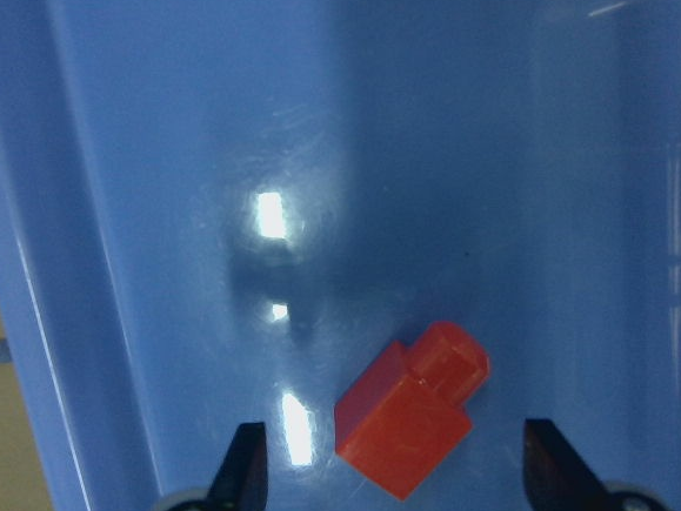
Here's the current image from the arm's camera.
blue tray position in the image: (148, 199)
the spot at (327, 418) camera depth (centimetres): 21.9
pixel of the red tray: Not in this picture.
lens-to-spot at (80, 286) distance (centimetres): 19.7
